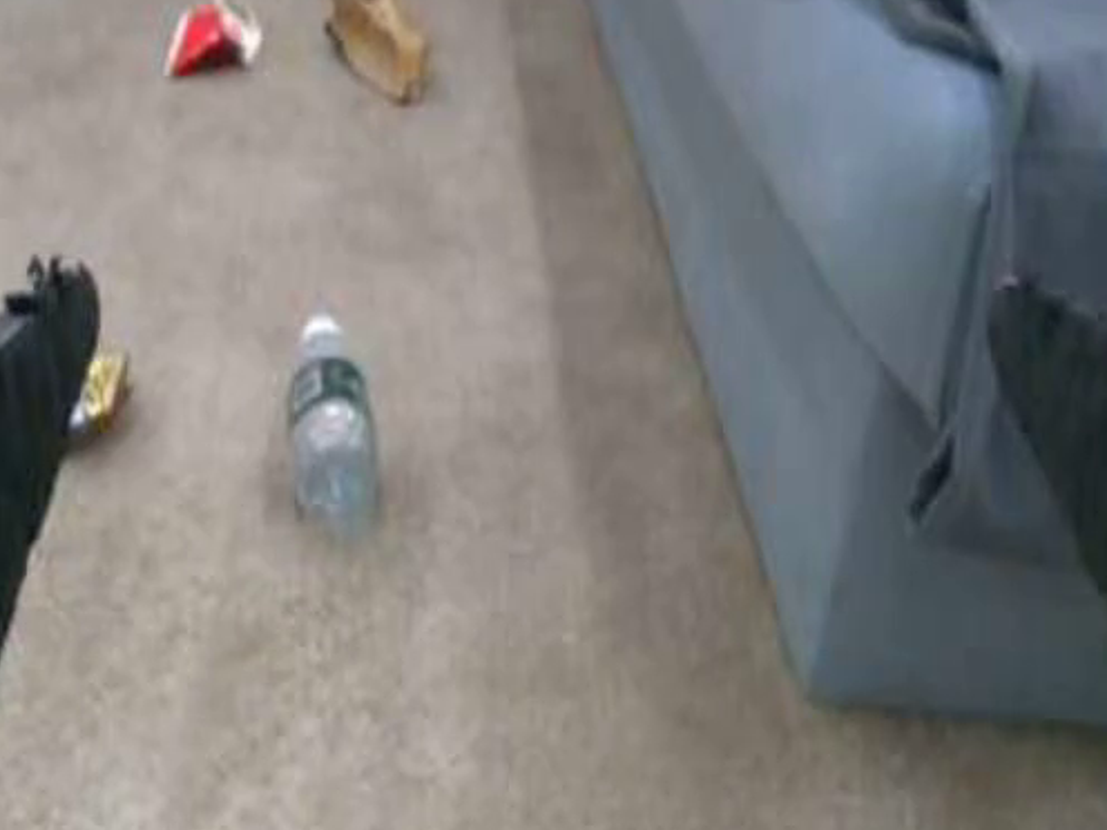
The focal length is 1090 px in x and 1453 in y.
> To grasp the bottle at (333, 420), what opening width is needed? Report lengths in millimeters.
That'd be about 56 mm.
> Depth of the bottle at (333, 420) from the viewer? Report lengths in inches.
I'd say 28.0 in.
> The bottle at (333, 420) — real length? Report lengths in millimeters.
Approximately 149 mm.
